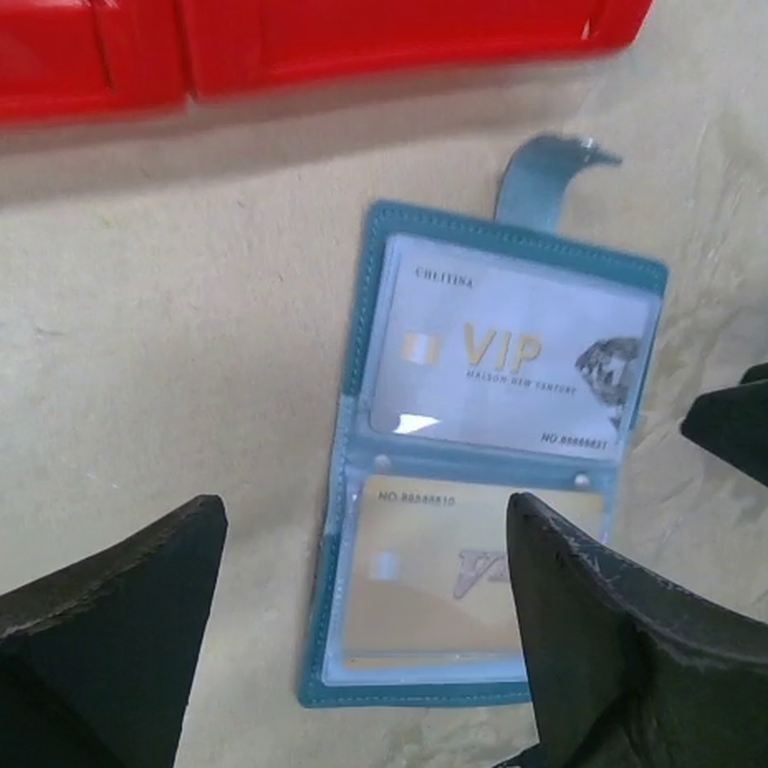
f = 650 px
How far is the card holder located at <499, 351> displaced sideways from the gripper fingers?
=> 4.0 cm right.
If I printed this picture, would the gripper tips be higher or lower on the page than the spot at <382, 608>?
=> Higher.
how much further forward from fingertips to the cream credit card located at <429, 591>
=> Approximately 1.1 cm.
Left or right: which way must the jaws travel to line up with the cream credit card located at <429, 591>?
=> Right.
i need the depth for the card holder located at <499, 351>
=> Approximately 20.0 cm.
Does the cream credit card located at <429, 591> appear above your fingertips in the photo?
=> No.
